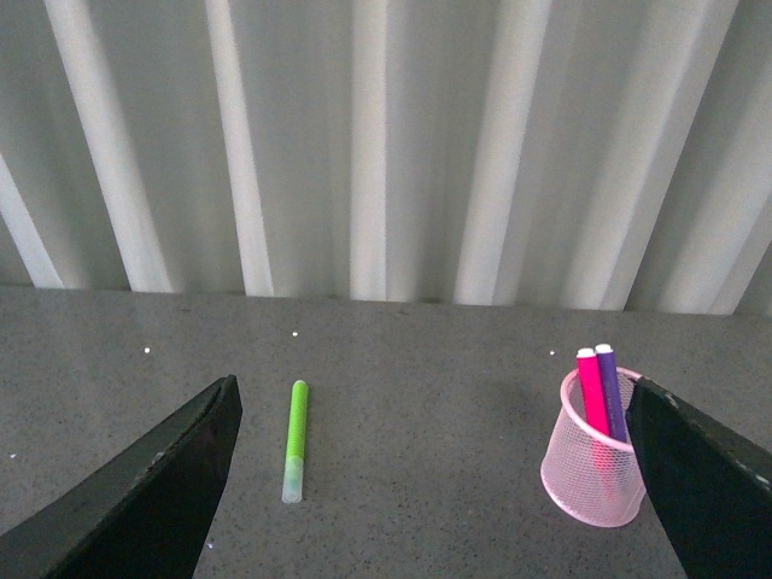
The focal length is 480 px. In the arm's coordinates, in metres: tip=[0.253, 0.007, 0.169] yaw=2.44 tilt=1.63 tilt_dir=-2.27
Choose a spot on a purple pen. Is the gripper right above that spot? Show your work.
Purple pen: pixel (607, 361)
Spot straight below the gripper: below the image
Gap right in the image ≈ 0.162 m
Gap up in the image ≈ 0.217 m
Image right, in the arm's axes = (cos(yaw), sin(yaw)) = (cos(2.44), sin(2.44)) = (-0.764, 0.645)
Image up, in the arm's axes = (-sin(yaw), cos(yaw)) = (-0.645, -0.764)
Move = gap right · image right + gap up · image up = 0.162 · (-0.764, 0.645) + 0.217 · (-0.645, -0.764) = (-0.264, -0.061) m
Target = tip + move = (0.253, 0.007) + (-0.264, -0.061) = (-0.011, -0.054) m
Distance to move = √((-0.264)² + (-0.061)²) = 0.271 m
Lined up (within 0.02 m)? 0.271 ≥ 0.02, so no
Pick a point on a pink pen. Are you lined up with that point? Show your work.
Pink pen: pixel (591, 382)
Spot straight below the gripper: below the image
Gap right in the image ≈ 0.149 m
Gap up in the image ≈ 0.207 m
Image right, in the arm's axes = (cos(yaw), sin(yaw)) = (cos(2.44), sin(2.44)) = (-0.764, 0.645)
Image up, in the arm's axes = (-sin(yaw), cos(yaw)) = (-0.645, -0.764)
Move = gap right · image right + gap up · image up = 0.149 · (-0.764, 0.645) + 0.207 · (-0.645, -0.764) = (-0.247, -0.062) m
Target = tip + move = (0.253, 0.007) + (-0.247, -0.062) = (0.006, -0.055) m
Distance to move = √((-0.247)² + (-0.062)²) = 0.255 m
Lined up (within 0.02 m)? 0.255 ≥ 0.02, so no
